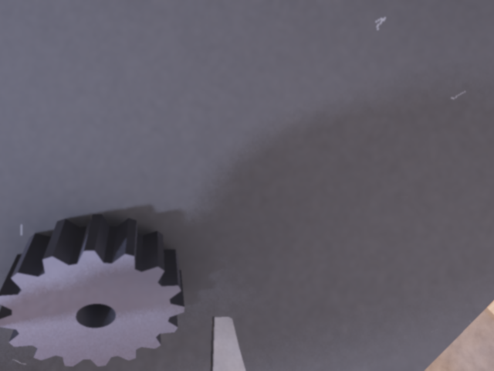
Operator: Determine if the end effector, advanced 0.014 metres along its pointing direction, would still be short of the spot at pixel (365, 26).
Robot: Yes
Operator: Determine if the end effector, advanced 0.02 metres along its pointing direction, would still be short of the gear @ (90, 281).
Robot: No
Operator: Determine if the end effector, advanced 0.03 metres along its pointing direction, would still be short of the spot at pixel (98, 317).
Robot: No
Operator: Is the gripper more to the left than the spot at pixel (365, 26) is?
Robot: Yes
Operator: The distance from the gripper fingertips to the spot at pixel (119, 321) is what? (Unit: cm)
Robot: 1.4 centimetres
